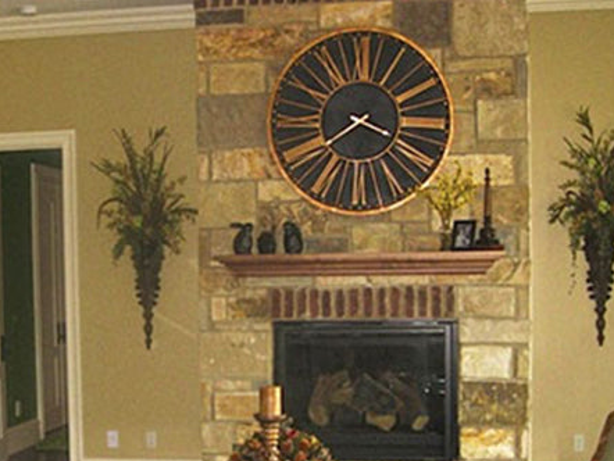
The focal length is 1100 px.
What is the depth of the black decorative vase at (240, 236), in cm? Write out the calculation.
Opposite edges: (242, 222), (242, 255)
Real span ≈ 18.4 cm
Apparent span = 255 - 222 = 33 px
Depth = focal length × real span / apparent span = 1100 × 18.4 / 33 = 613.3 cm
